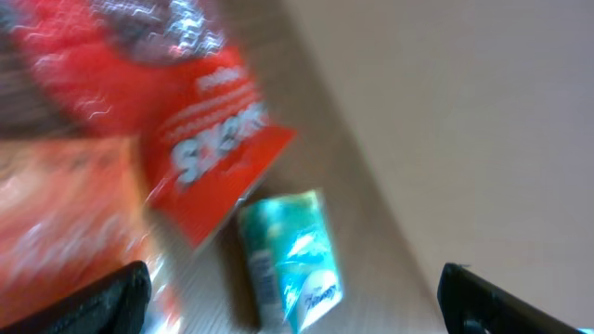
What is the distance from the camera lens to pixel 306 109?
0.959 ft

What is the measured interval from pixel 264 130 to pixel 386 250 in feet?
0.78

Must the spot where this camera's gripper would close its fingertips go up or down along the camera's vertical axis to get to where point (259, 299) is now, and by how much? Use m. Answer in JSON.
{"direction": "down", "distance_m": 0.039}

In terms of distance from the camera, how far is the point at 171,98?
0.13 m

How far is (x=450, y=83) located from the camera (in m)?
0.30

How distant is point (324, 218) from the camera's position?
0.26 meters

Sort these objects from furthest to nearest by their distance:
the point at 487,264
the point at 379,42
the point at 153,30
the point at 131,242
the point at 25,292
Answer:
1. the point at 487,264
2. the point at 379,42
3. the point at 153,30
4. the point at 131,242
5. the point at 25,292

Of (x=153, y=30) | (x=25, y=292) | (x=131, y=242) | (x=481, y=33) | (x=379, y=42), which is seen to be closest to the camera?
(x=25, y=292)

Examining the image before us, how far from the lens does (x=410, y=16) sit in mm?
292

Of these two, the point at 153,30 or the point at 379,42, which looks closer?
the point at 153,30

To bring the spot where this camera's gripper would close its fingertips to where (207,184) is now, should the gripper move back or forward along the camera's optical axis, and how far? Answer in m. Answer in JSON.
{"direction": "forward", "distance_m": 0.048}

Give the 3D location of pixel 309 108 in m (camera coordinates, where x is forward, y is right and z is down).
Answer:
(0.298, 0.015, -0.057)

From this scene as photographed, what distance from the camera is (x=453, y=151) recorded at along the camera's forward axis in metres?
0.34

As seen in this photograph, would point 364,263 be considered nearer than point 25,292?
No

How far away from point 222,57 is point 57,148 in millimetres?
93

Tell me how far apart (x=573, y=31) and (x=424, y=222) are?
245 millimetres

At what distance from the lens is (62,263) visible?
83 millimetres

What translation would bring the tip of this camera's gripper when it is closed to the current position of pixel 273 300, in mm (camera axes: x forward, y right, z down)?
(66, -11, 37)

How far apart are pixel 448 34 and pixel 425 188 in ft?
0.58

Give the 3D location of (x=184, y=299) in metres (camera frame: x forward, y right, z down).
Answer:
(0.139, -0.051, 0.062)

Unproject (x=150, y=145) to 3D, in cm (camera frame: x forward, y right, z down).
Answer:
(12.4, -5.9, -0.9)

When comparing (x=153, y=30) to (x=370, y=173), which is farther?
(x=370, y=173)

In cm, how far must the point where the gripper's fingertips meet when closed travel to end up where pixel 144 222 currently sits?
5.5

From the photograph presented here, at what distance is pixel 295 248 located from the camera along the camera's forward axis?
0.562 ft

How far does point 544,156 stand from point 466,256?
15.5cm

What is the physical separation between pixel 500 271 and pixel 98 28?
0.45m

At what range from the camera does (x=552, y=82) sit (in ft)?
0.88
